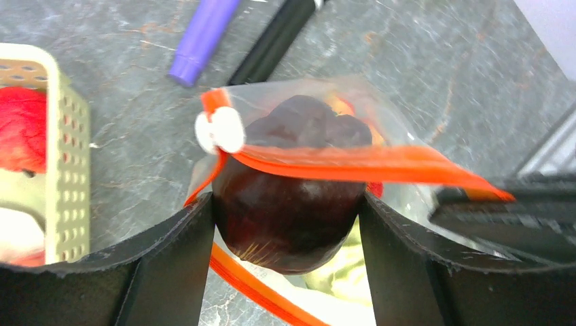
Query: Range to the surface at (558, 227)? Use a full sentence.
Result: The estimated depth of the surface at (558, 227) from the camera is 84 millimeters.
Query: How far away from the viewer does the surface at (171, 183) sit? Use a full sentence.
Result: The surface at (171, 183) appears at a camera distance of 288 millimeters.
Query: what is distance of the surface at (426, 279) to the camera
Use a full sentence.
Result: As far as I can tell, the surface at (426, 279) is 75 millimeters from the camera.
